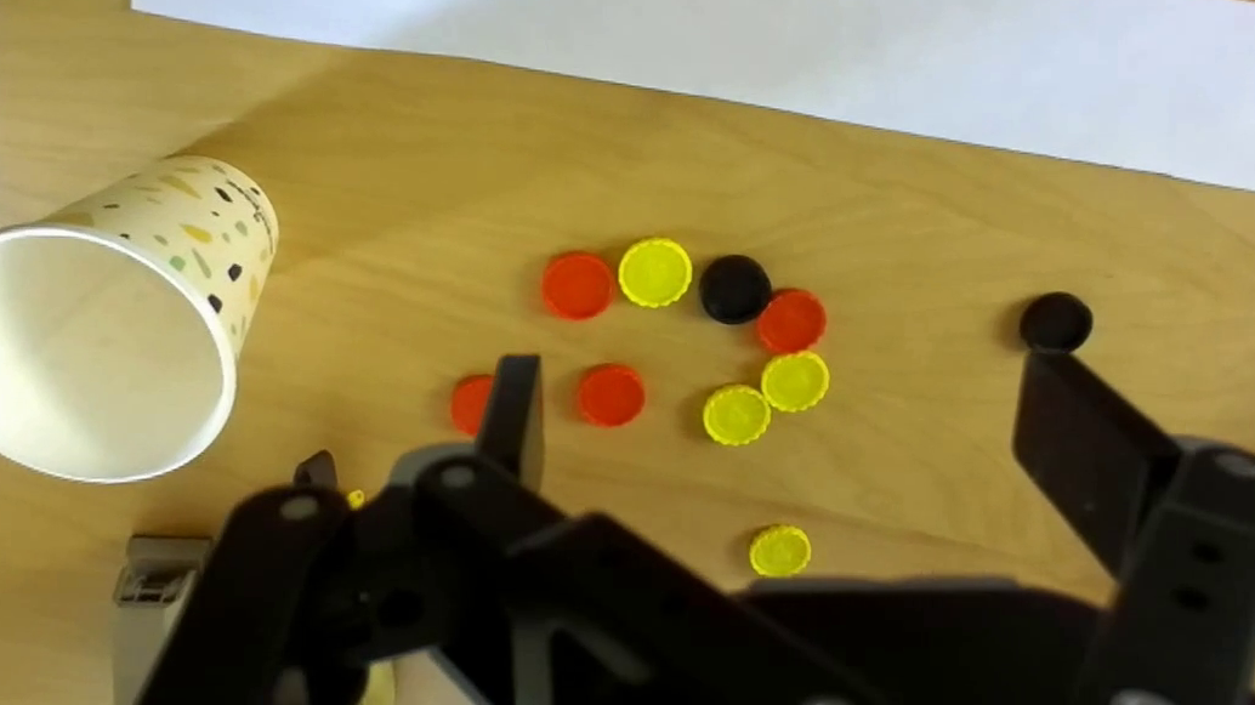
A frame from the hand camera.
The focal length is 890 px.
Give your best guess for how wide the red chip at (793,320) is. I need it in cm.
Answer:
3.2cm.
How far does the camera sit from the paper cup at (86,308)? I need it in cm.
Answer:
31.9cm.
